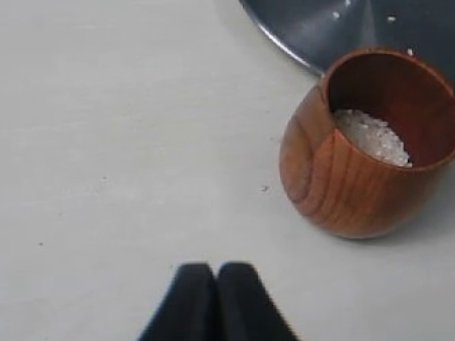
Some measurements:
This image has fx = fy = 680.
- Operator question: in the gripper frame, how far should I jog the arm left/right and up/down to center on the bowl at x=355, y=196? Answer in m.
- Right 0.063 m, then down 0.059 m.
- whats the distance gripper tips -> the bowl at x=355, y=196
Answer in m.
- 0.191 m.
